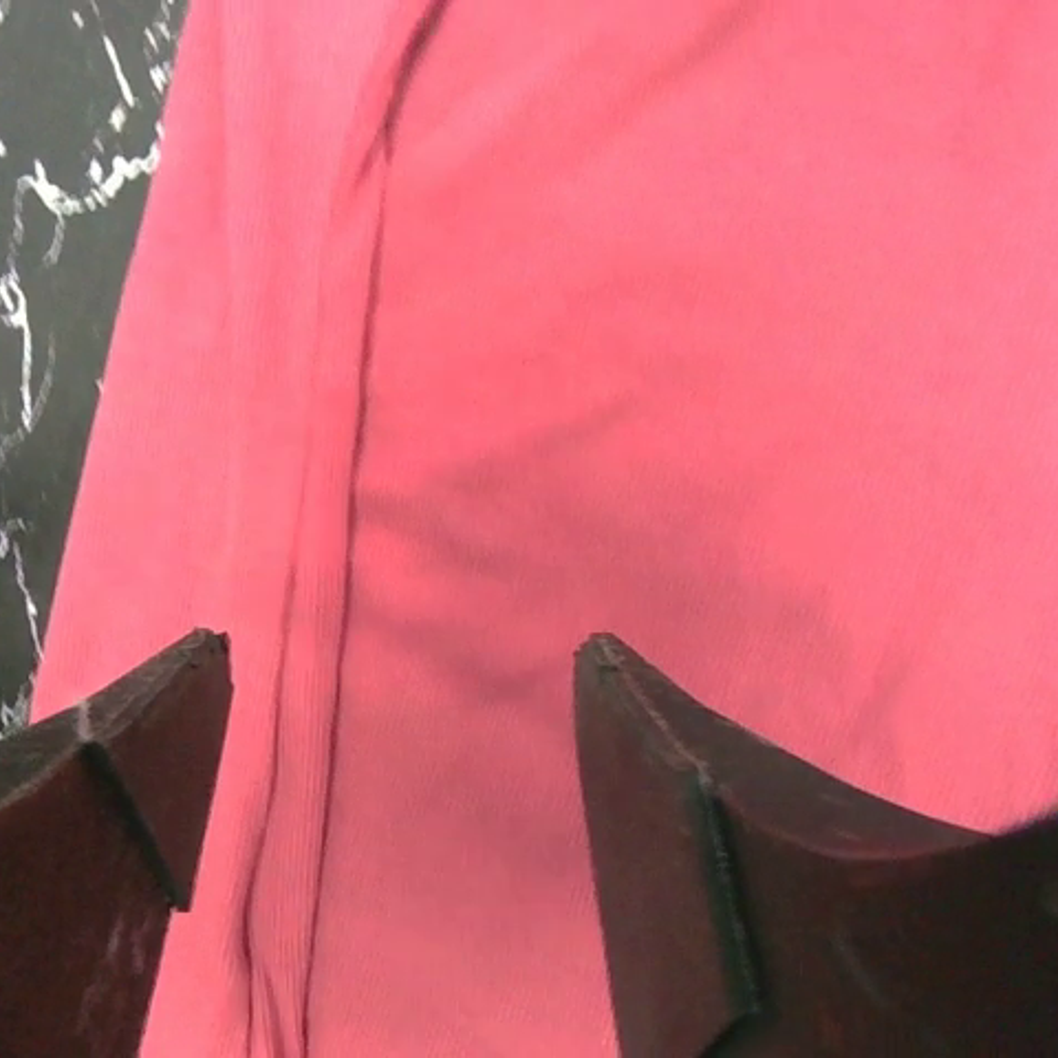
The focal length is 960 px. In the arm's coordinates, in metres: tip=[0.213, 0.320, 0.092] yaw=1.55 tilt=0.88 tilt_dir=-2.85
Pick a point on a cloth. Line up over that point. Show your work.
Cloth: pixel (783, 336)
Going straight down, the gripper lands at: (517, 600)
Error right in the picture ≈ 0.056 m
Error up in the picture ≈ 0.055 m
Picture right, in the arm's axes = (cos(yaw), sin(yaw)) = (cos(1.55), sin(1.55)) = (0.021, 1.000)
Picture up, in the arm's axes = (-sin(yaw), cos(yaw)) = (-1.000, 0.021)
Move = error right · picture right + error up · picture up = 0.056 · (0.021, 1.000) + 0.055 · (-1.000, 0.021) = (-0.054, 0.057) m
Target = tip + move = (0.213, 0.320) + (-0.054, 0.057) = (0.159, 0.377) m
Length of the move = √((-0.054)² + 0.057²) = 0.079 m
Lined up before moving (within 0.02 m)? 0.079 ≥ 0.02, so no
